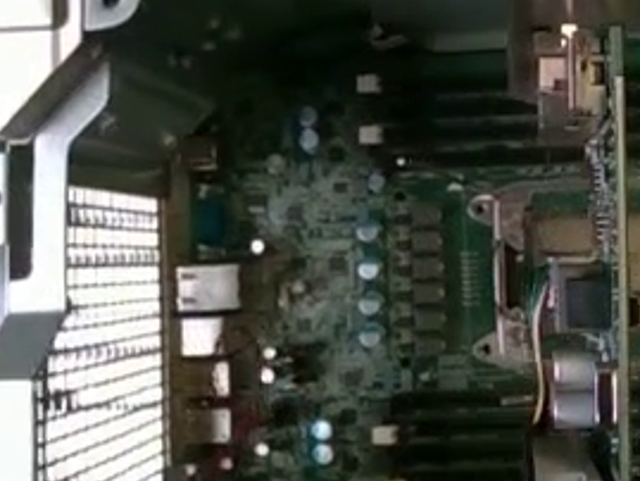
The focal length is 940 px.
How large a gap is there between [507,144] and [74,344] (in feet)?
0.58

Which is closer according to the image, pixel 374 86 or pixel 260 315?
pixel 374 86

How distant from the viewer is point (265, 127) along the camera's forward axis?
0.39m

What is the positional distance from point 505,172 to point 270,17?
0.11 meters

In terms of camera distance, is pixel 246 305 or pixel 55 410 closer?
pixel 55 410

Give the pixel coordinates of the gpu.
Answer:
[612, 289]

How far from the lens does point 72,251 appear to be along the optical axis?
0.30m

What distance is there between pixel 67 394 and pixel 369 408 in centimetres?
13.7

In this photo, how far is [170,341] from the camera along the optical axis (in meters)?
0.36

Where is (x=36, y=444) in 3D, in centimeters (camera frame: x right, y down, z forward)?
(-6.8, 5.0, 24.9)

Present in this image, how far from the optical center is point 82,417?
0.29m

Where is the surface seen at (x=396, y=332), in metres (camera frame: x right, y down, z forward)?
(0.031, 0.036, 0.378)

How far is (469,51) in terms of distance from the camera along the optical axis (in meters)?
0.37

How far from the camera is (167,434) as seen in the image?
1.185ft

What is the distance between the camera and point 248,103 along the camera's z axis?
1.296 ft

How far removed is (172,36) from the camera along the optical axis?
299 mm

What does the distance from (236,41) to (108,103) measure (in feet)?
0.29

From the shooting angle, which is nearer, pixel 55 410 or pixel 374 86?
pixel 55 410
